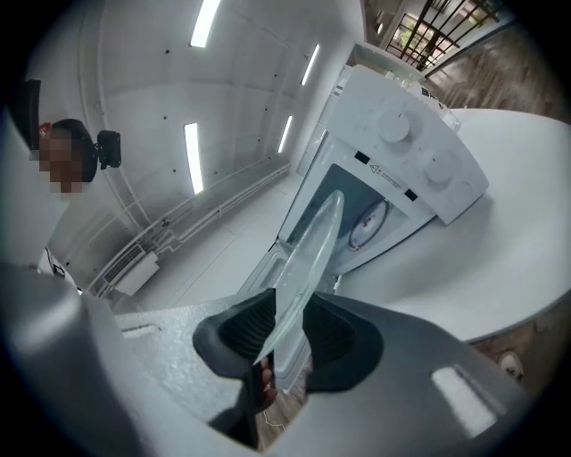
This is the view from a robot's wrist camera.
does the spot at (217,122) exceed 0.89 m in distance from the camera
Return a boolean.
True
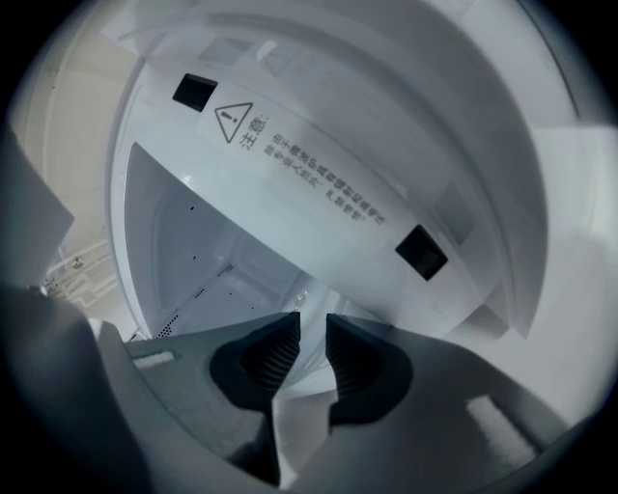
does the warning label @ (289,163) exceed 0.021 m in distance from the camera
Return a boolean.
True
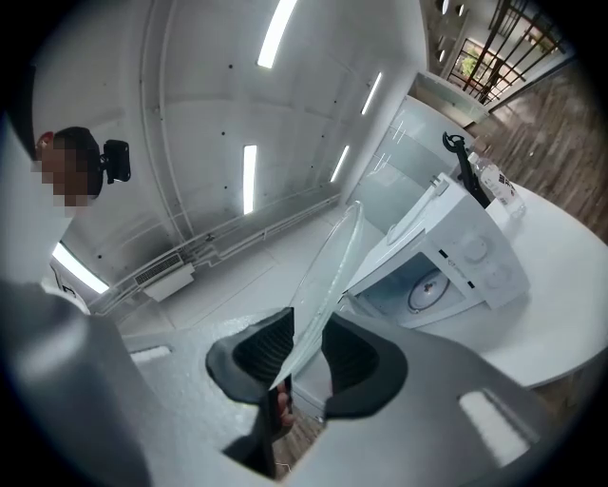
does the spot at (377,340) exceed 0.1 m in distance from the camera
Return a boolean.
False
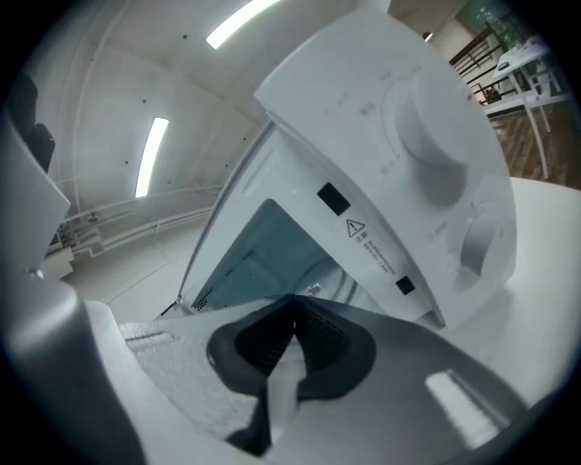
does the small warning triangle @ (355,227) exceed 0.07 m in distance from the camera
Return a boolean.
True
